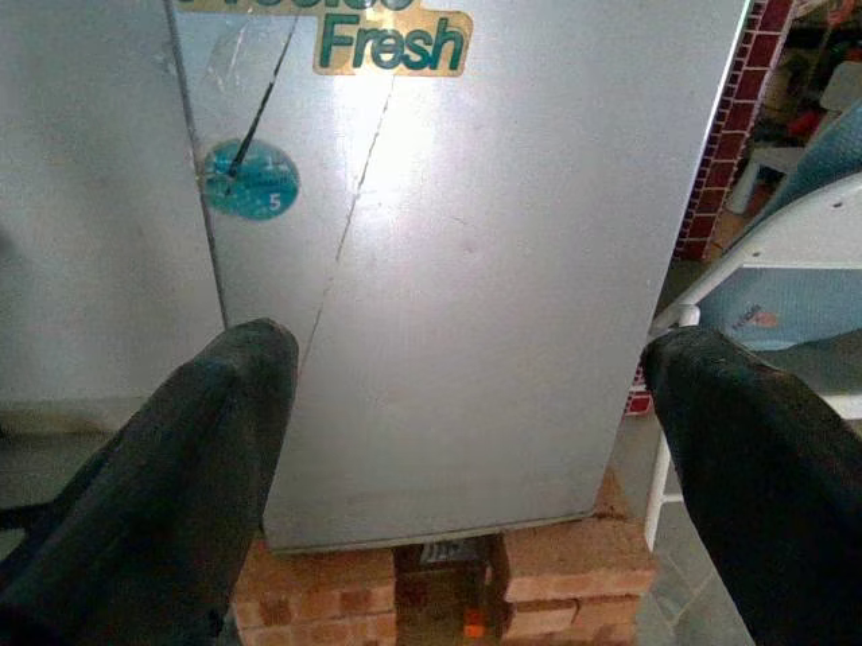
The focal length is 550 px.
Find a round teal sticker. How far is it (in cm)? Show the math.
Location: (252, 179)
Opposite edges: (205, 180), (299, 180)
Size in the image = 299 − 205 = 94 px
True size ≈ 7.7 cm
Depth = focal length × true size ÷ size in the image = 550 × 7.7 ÷ 94 = 45.1 cm
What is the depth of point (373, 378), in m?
0.592
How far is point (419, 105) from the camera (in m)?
0.450
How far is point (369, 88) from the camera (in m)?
0.437
